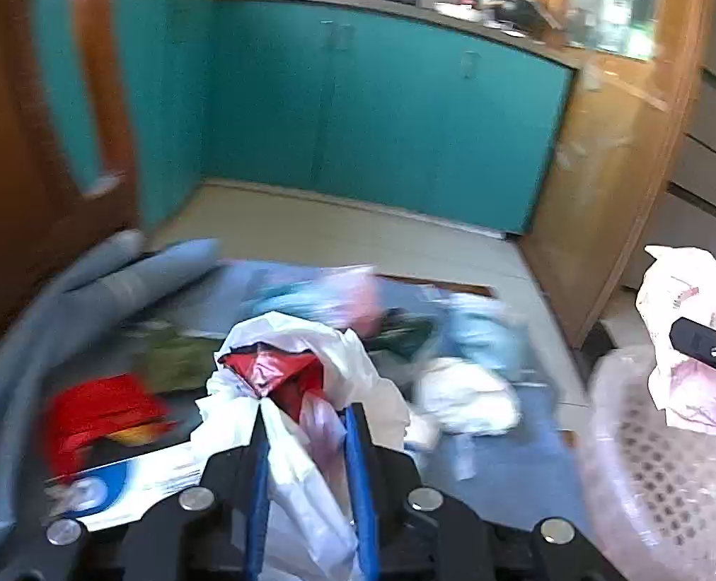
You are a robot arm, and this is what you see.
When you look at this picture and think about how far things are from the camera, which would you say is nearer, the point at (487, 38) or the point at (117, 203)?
The point at (117, 203).

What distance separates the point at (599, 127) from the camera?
Estimated at 119 centimetres.

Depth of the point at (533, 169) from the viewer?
Roughly 155 centimetres.

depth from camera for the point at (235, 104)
The depth is 144 centimetres.

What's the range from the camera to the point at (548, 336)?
125 centimetres.

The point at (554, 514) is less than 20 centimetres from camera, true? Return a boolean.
false

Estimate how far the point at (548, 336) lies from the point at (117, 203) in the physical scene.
That's roughly 124 centimetres.

